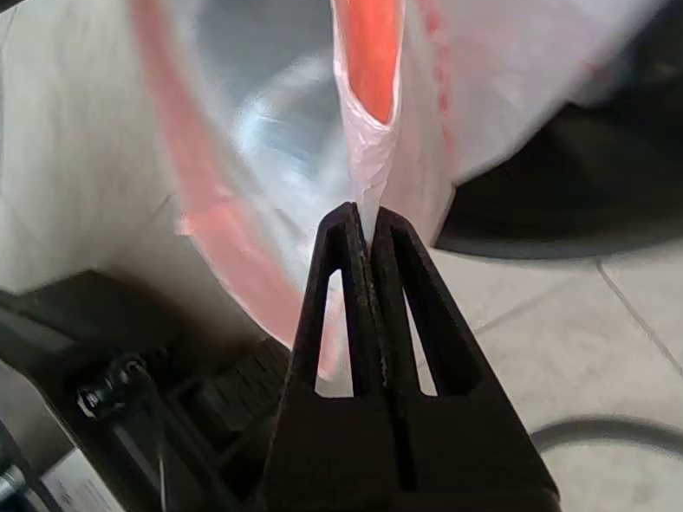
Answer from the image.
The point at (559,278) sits 46 cm from the camera.
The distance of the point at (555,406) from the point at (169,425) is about 33 cm.
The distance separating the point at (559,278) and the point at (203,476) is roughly 34 cm.
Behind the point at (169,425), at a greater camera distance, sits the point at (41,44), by 19 cm.
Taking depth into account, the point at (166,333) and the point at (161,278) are 11 cm apart.
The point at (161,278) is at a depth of 69 cm.
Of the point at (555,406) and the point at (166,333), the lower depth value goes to the point at (555,406).
